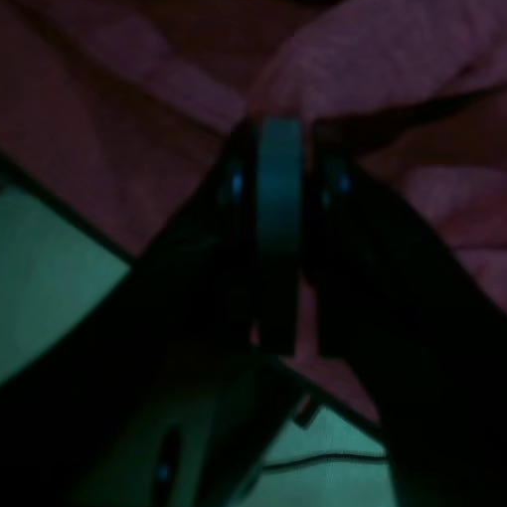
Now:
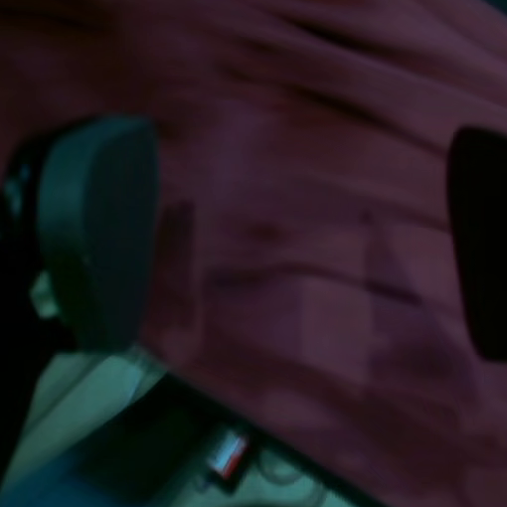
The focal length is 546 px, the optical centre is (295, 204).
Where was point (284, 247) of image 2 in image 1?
hidden
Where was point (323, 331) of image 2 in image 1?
hidden
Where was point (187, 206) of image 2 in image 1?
hidden
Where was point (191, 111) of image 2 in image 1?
[260, 47]
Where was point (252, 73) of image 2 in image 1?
out of view
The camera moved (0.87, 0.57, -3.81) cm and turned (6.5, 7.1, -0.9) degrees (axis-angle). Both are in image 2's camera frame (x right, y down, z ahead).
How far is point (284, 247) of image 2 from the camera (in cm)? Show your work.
In image 1: hidden, so can't triangulate
Estimated depth ≈ 22.2 cm
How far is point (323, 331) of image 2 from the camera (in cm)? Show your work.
In image 1: hidden, so can't triangulate
Estimated depth ≈ 21.9 cm
